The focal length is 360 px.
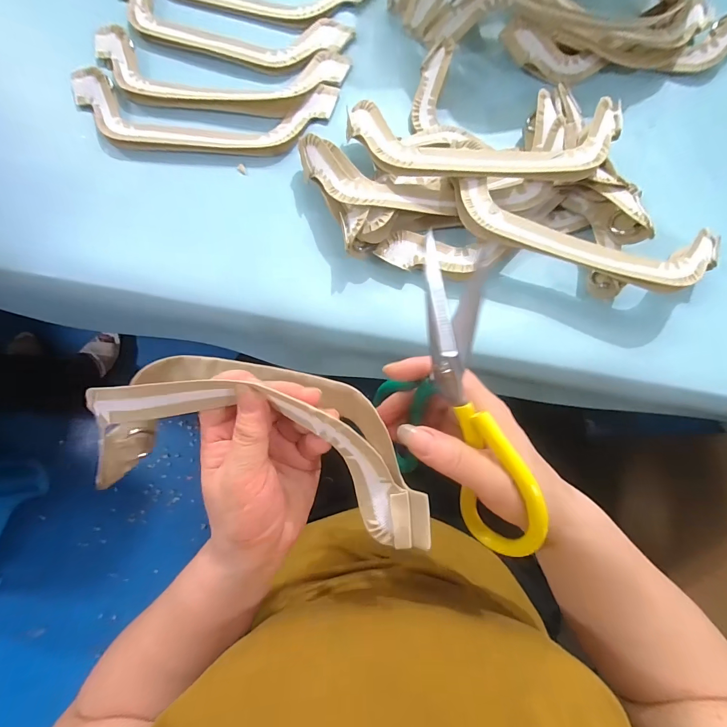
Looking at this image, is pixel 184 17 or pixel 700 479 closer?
pixel 184 17

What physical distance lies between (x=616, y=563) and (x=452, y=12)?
513mm

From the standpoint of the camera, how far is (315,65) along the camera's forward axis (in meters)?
0.372

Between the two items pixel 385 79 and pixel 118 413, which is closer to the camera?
pixel 118 413

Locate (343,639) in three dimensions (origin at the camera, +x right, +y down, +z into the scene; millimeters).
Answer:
(-13, 175, 226)

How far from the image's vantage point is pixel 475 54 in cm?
38.3

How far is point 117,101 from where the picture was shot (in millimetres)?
365

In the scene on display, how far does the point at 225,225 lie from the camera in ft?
1.173

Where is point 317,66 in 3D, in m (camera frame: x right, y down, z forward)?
(-0.048, -0.310, 0.371)

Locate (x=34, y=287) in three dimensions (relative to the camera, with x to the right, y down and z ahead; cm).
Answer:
(-33.0, -7.7, 35.7)

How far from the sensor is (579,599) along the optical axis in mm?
250

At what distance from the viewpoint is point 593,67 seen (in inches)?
14.52

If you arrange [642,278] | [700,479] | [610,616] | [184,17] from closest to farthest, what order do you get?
[610,616] < [642,278] < [184,17] < [700,479]

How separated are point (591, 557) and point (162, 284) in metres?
0.428

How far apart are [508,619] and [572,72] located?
1.671 feet

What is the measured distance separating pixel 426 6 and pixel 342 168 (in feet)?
0.712

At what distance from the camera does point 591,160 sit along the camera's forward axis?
30.3cm

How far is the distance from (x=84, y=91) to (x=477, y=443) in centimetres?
50.5

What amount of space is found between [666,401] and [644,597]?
0.597 feet

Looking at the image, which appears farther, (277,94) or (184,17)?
(184,17)

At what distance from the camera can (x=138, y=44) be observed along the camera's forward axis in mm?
385

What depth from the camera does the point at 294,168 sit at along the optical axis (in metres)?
0.351

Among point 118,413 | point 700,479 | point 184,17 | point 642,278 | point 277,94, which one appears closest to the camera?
point 118,413
